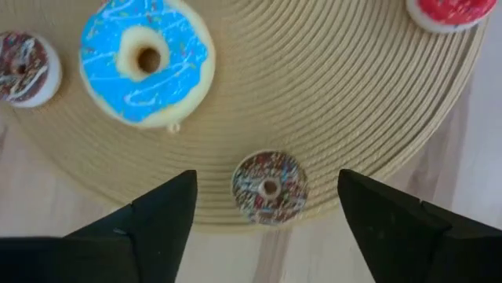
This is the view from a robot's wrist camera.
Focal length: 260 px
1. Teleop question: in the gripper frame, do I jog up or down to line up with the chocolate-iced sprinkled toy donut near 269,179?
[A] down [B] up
[A] down
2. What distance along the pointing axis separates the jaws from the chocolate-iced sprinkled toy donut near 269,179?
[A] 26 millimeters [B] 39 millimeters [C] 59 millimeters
[B] 39 millimeters
